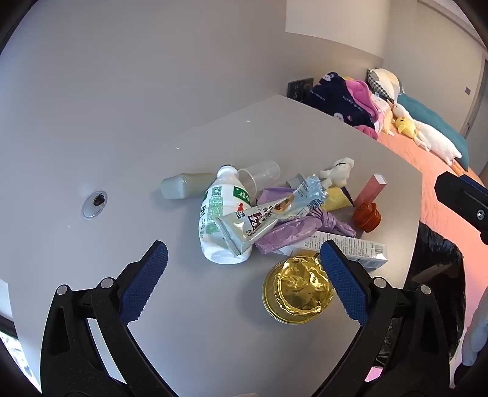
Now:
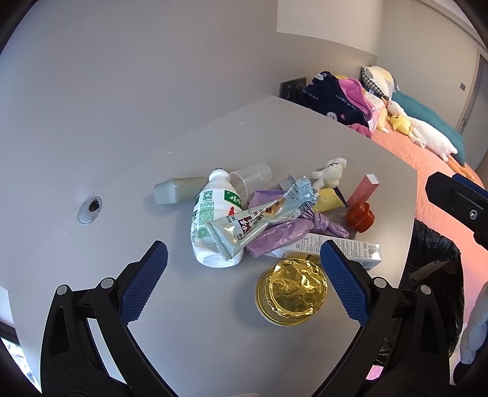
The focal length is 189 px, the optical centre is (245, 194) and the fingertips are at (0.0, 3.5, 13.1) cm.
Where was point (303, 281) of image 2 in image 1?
[311, 279]
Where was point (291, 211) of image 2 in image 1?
[300, 208]
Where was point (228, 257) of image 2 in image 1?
[237, 253]
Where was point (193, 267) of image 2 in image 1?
[200, 263]
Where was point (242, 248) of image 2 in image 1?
[251, 245]
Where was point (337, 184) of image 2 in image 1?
[345, 183]
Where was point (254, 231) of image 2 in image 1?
[263, 228]
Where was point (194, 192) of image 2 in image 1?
[202, 188]
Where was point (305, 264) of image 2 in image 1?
[313, 262]
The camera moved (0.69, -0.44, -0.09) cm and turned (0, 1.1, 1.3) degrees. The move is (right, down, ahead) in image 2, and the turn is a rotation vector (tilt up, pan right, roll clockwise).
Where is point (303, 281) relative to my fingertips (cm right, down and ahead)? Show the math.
Match in image 1: (311, 279)
Lens distortion: too large to triangulate
Estimated depth ≈ 16.7 cm
Right of the camera ≈ 5.8 cm
Down from the camera ≈ 8.7 cm
From the fingertips = (right, down, depth) - fingertips = (5.8, 8.7, 16.7) - (0.0, 3.5, 13.1) = (5.8, 5.2, 3.6) cm
Would closing now pinch that exact spot? no
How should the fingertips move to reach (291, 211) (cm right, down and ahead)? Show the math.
Match in image 1: (300, 208)
Lens distortion: small
Without the rotation = (300, 208) rotated by (0, -1.1, -1.3) degrees = (296, 207)
Shift in x = 296 - 291 = 5 px, too small to triangulate
Estimated depth ≈ 21.8 cm
Right of the camera ≈ 5.5 cm
Down from the camera ≈ 2.0 cm
From the fingertips = (right, down, depth) - fingertips = (5.5, 2.0, 21.8) - (0.0, 3.5, 13.1) = (5.5, -1.5, 8.7) cm
Would closing now pinch that exact spot? no
